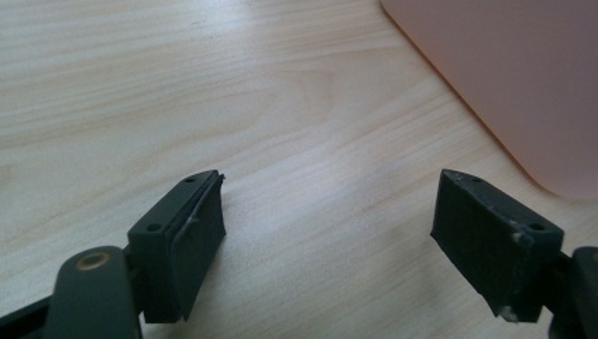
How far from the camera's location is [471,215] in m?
0.08

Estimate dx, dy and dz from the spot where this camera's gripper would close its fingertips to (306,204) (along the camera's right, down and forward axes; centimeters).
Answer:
(-0.7, 0.6, 0.2)

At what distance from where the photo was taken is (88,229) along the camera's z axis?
9.9 cm

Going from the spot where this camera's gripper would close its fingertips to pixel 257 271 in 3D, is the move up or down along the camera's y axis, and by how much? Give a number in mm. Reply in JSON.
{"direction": "down", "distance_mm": 27}

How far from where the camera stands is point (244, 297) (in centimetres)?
9.9

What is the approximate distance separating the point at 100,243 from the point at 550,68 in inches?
6.68

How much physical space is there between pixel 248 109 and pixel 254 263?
0.06 metres

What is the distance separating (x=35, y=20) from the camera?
0.418 feet

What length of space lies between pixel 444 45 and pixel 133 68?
0.462 feet

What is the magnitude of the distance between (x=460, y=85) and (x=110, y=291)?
0.16 m

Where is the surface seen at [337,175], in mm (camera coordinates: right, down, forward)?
(15, 2, 123)

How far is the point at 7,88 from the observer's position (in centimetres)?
11.3

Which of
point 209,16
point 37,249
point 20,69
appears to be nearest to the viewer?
point 37,249

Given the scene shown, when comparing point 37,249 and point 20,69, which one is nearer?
point 37,249

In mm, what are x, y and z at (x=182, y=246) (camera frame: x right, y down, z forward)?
(-25, 17, 66)

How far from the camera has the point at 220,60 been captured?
0.14 metres

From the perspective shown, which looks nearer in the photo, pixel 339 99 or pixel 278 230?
pixel 278 230

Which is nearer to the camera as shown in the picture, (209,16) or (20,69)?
(20,69)

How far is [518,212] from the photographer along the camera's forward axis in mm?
71

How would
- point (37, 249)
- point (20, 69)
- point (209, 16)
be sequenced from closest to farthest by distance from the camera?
point (37, 249) → point (20, 69) → point (209, 16)

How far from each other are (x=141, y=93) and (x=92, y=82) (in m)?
0.02

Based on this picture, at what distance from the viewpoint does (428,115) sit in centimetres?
14.5

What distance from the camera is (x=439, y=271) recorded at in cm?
11.4

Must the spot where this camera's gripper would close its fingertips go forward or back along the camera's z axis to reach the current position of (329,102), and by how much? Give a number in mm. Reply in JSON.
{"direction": "forward", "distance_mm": 24}

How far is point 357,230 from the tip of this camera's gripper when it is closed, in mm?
20

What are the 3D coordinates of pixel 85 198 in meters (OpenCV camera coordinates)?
(-0.072, 0.010, 0.103)
